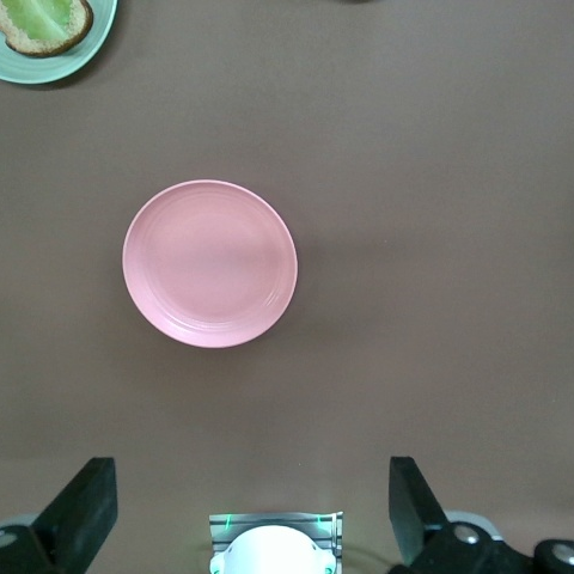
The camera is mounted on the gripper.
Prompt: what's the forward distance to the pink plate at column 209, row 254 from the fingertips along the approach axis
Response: 38.8 cm

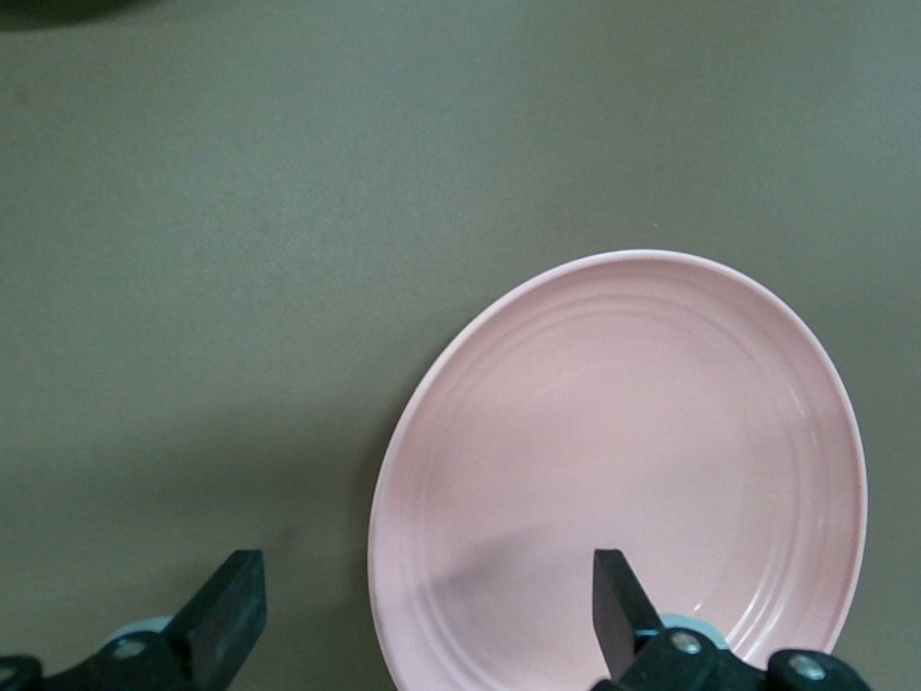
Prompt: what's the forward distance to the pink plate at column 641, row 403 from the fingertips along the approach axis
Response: 5.8 cm

